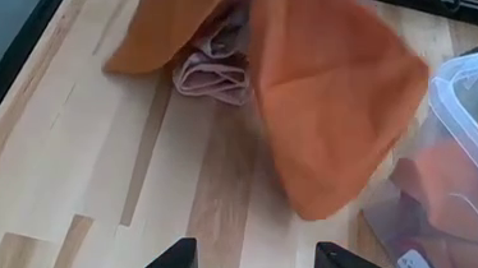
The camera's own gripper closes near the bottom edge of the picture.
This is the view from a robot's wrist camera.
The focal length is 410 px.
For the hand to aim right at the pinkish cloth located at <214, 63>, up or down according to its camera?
up

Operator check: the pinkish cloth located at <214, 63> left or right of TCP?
left

